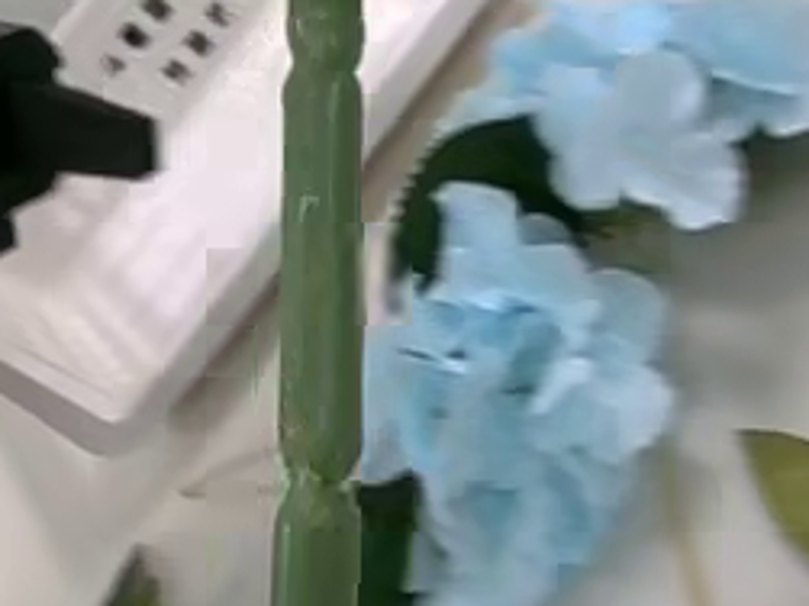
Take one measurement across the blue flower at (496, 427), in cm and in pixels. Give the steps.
Real size ≈ 13.6 cm
Edge pixels: (417, 599), (579, 251)
Apparent size = √((579 - 417)² + (599 - 251)²) = 384 px
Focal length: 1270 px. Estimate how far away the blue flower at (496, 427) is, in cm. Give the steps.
Depth = focal length × real size / apparent size = 1270 × 13.6 / 384 = 45.0 cm
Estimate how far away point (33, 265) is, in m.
0.884
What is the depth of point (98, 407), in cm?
67.0
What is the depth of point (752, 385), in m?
0.439
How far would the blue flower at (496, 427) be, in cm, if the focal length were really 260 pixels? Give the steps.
Depth = focal length × real size / apparent size = 260 × 13.6 / 384 = 9.2 cm
